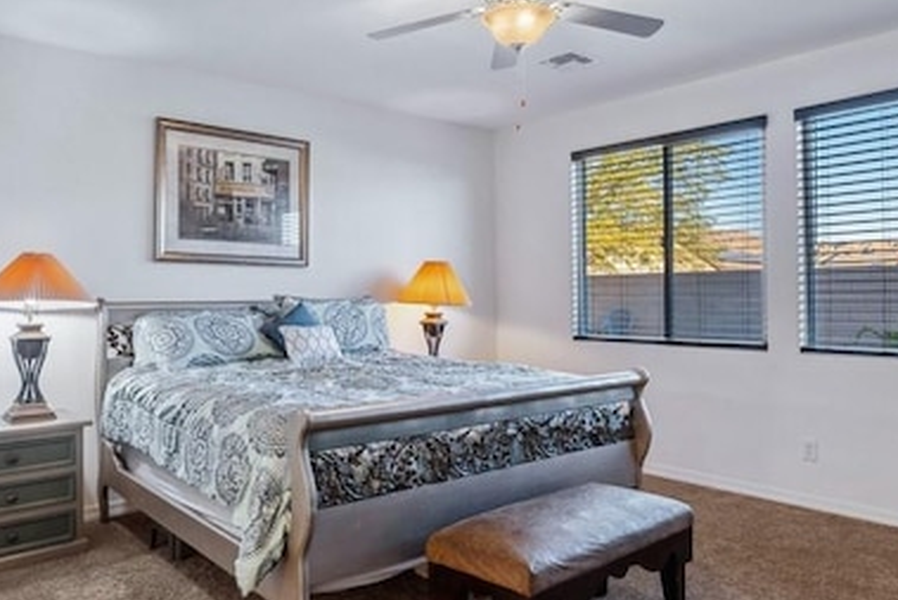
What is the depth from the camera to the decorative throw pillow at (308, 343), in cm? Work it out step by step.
Edge pixels: (284, 345), (340, 345)
Physical span parallel to the image plane: about 32.1 cm
Span in pixels = 340 - 284 = 56 px
Focal length: about 720 px
Depth = focal length * physical span / span in pixels = 720 * 32.1 / 56 = 412.7 cm
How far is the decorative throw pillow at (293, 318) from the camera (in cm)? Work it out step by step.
Edge pixels: (265, 339), (306, 304)
Physical span parallel to the image plane: about 32.3 cm
Span in pixels = sqrt((306 - 265)^2 + (339 - 304)^2) = 54 px
Depth = focal length * physical span / span in pixels = 720 * 32.3 / 54 = 430.7 cm
